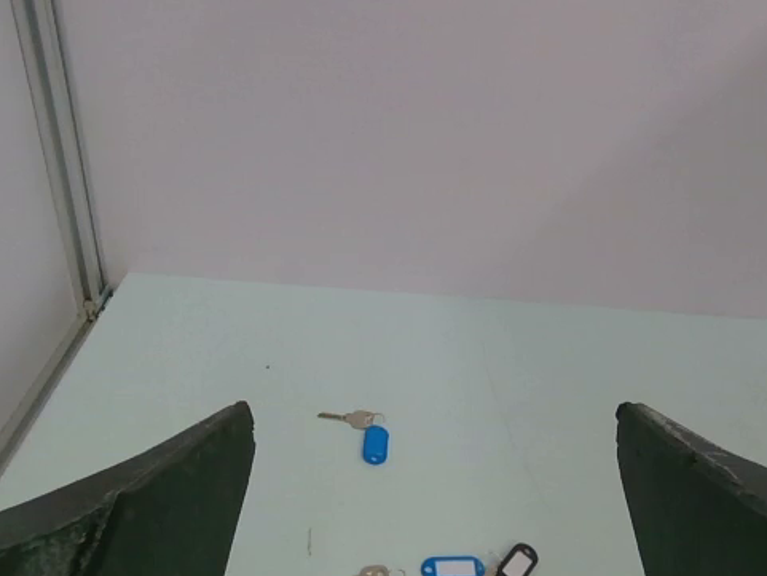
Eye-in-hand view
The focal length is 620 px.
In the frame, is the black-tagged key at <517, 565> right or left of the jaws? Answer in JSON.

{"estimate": "right"}

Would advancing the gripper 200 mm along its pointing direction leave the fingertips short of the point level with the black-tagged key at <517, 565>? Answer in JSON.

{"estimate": false}

